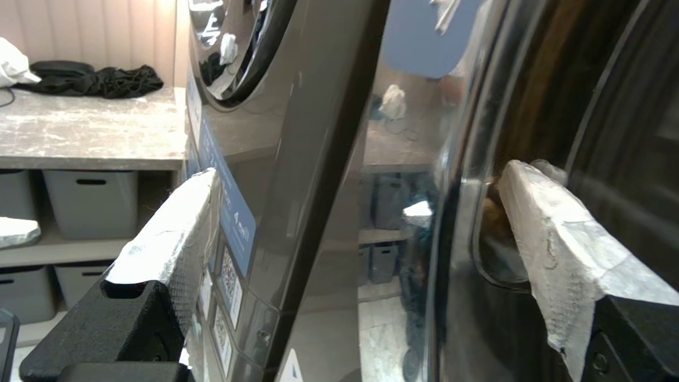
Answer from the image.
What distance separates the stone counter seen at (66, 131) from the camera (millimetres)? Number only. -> 1050
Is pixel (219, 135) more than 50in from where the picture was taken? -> no
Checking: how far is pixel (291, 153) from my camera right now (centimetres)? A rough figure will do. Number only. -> 34
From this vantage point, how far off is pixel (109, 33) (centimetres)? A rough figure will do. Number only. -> 124
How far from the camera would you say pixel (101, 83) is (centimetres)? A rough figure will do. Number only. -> 121
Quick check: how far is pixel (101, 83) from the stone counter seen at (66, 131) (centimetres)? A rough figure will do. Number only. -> 24
